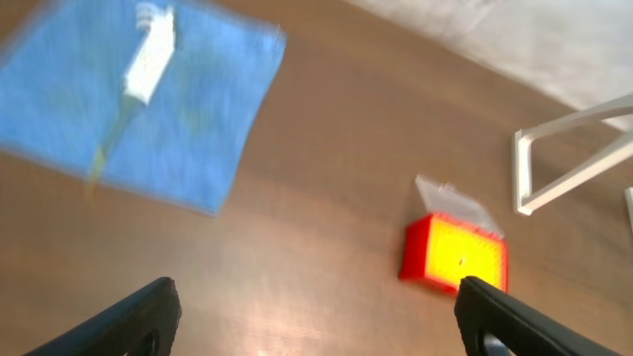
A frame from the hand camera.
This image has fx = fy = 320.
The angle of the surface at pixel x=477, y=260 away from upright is 89°.
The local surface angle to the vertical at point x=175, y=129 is 89°.
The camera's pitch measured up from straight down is 29°.
